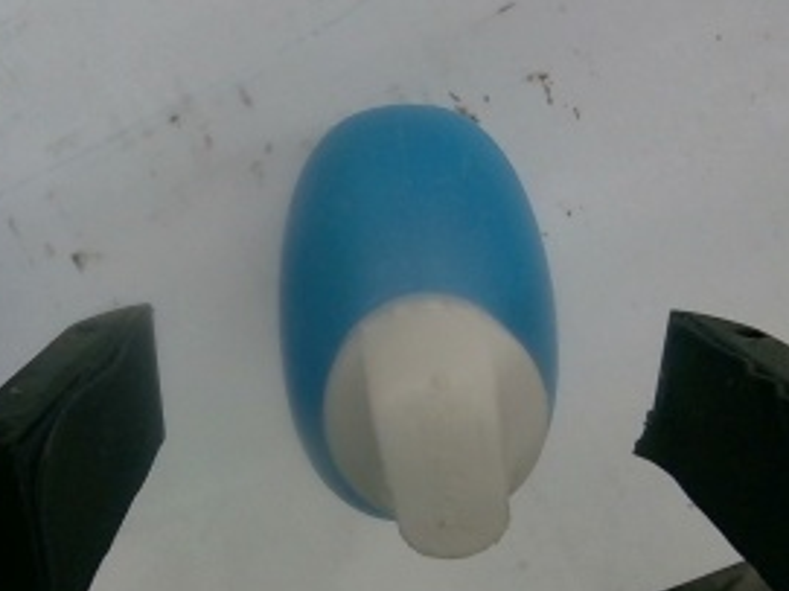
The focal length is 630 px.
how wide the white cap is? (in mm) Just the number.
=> 31
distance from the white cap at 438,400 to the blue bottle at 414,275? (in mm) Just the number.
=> 26
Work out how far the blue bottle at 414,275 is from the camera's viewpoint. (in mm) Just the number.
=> 103
